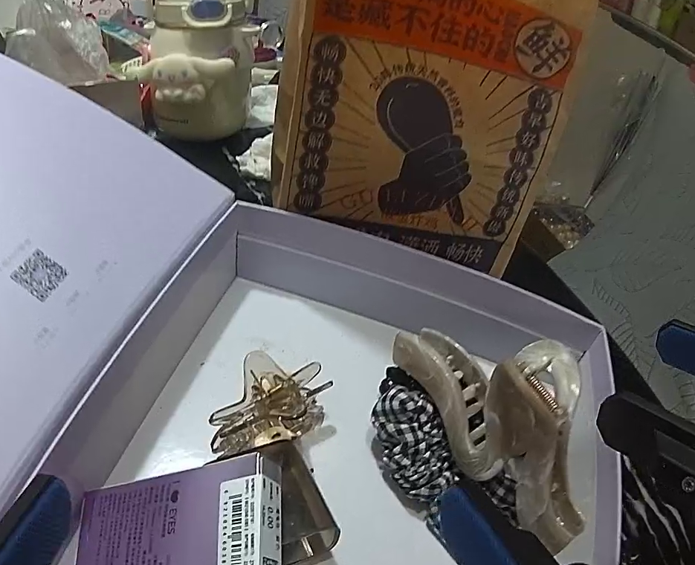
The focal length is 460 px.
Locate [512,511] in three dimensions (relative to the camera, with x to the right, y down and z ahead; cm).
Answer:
(7.7, 9.5, 17.3)

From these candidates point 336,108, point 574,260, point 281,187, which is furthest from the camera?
point 574,260

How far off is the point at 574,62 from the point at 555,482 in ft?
0.667

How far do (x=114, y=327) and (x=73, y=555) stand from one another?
0.101 metres

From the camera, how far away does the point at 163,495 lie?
0.136m

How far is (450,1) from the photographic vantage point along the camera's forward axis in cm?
18.2

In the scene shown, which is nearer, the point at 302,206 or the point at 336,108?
the point at 336,108

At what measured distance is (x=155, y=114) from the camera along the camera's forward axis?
1.220ft

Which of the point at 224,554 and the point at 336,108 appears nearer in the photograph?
the point at 224,554

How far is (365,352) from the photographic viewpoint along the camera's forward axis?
0.830ft

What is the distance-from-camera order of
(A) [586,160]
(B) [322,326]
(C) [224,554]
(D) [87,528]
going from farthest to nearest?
1. (A) [586,160]
2. (B) [322,326]
3. (D) [87,528]
4. (C) [224,554]

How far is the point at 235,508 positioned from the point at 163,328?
9.9 cm

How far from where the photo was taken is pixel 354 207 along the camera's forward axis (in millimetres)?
253

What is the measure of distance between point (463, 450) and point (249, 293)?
15.2 centimetres

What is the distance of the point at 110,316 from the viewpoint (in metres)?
0.163

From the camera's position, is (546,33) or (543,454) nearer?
(543,454)

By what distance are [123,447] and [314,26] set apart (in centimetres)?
21.2

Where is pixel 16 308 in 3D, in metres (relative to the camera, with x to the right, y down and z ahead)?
(-0.123, 0.006, 0.139)

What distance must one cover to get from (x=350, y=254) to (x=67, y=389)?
0.158 m

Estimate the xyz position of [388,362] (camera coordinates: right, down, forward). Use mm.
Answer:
(23, 44, 251)

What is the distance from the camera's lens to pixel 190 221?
0.214m

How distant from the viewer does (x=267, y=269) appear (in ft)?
0.873

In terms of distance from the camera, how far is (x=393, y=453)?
0.622 feet
